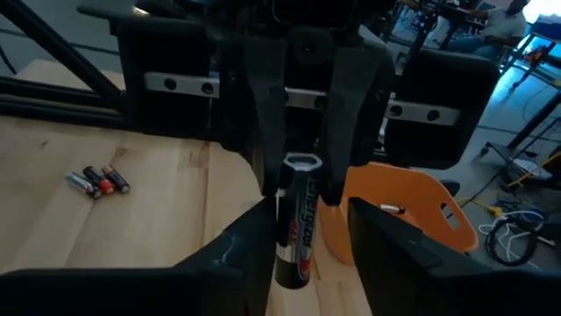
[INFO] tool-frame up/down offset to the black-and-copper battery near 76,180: Down: 0.093 m
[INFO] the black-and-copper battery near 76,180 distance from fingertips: 0.365 m
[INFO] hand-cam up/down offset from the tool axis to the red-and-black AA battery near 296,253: Down: 0.007 m
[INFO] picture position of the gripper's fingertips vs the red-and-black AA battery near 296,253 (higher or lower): Higher
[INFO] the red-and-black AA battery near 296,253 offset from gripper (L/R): Left: 0.006 m
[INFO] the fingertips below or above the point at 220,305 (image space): Above
